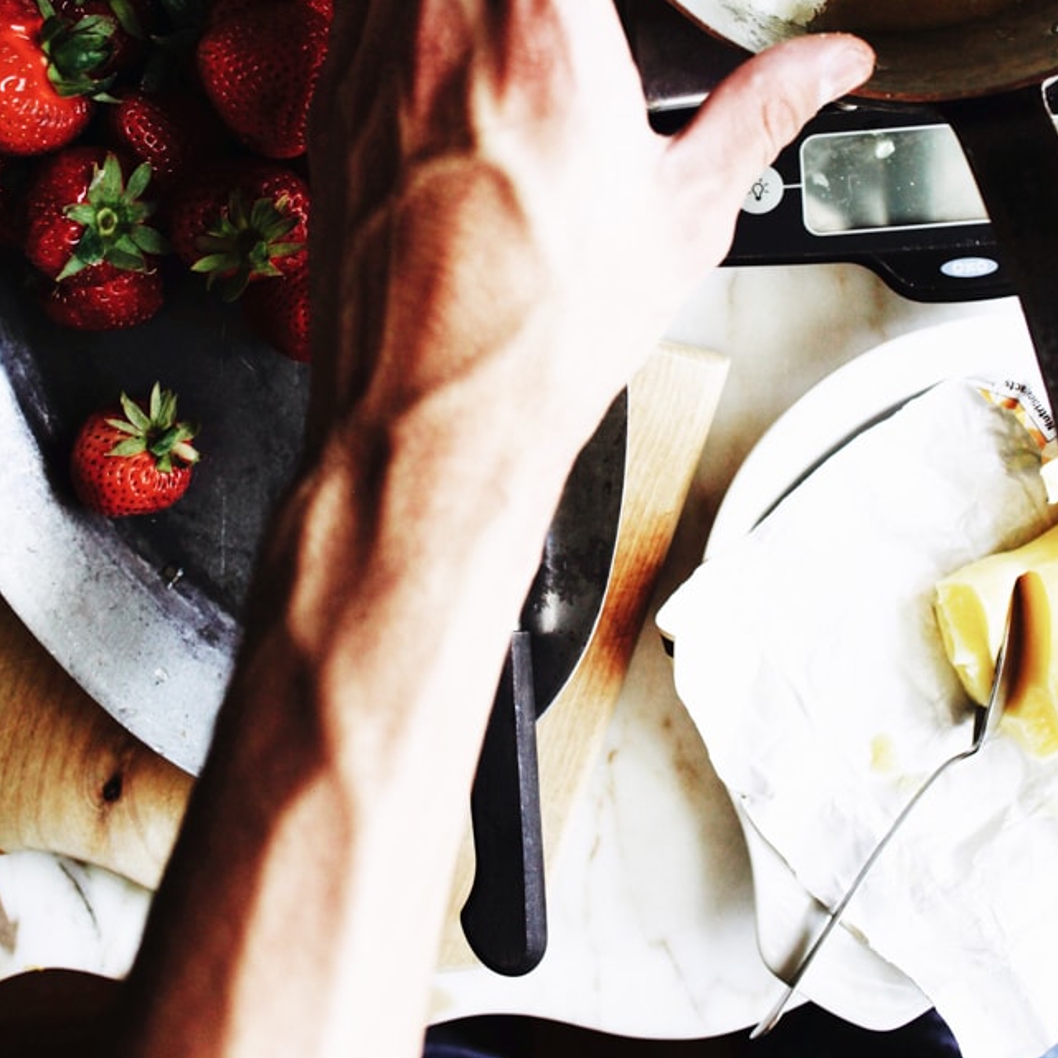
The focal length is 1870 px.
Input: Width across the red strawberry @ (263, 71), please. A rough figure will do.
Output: 32 millimeters
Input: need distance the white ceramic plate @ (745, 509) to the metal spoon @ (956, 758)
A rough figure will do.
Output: 95 millimeters
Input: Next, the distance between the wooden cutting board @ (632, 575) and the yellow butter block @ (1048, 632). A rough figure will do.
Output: 120 millimeters
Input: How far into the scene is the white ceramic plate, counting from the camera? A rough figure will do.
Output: 550 millimeters
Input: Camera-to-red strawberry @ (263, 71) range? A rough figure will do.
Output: 497 millimeters
